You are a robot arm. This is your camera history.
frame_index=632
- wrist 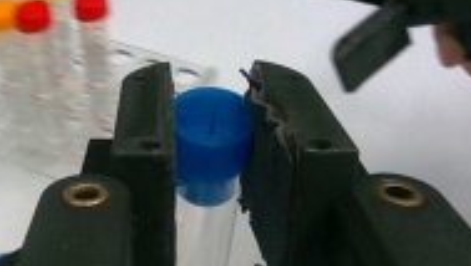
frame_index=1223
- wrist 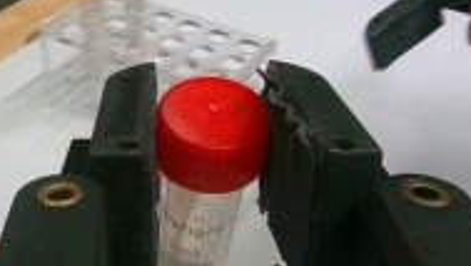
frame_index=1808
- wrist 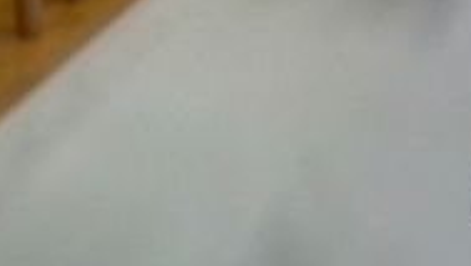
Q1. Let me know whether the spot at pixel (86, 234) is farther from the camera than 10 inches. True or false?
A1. false

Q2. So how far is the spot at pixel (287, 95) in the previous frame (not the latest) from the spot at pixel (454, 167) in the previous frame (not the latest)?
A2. 14.2 inches

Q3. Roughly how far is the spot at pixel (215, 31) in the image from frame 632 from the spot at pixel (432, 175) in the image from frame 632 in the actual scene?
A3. 9.1 inches

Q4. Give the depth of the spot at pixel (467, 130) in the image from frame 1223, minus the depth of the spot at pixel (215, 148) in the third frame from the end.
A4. 13.8 inches

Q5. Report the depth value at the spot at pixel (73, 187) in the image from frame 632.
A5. 2.8 inches

